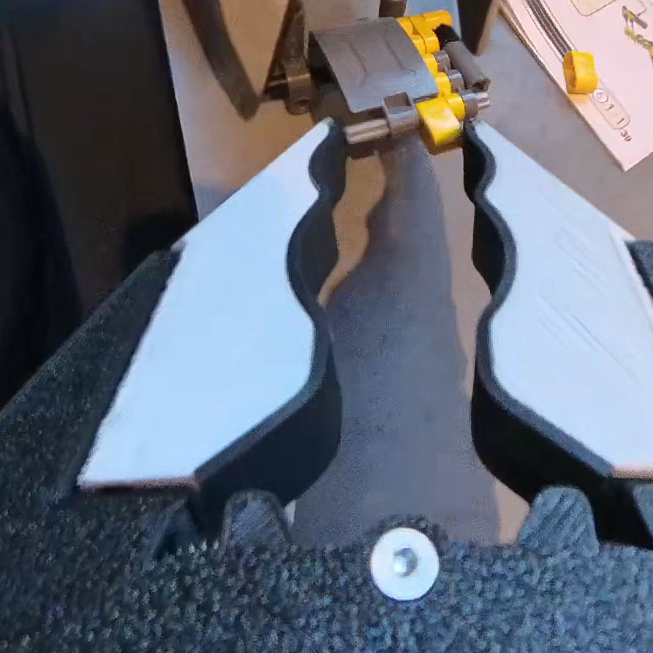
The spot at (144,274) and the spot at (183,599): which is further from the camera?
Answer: the spot at (144,274)
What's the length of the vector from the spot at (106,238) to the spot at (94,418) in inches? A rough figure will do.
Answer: around 9 inches
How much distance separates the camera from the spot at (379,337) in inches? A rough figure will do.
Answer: around 7 inches
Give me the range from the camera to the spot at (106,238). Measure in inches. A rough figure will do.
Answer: around 11 inches
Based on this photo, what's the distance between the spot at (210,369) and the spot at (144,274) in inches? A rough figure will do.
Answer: around 1 inch
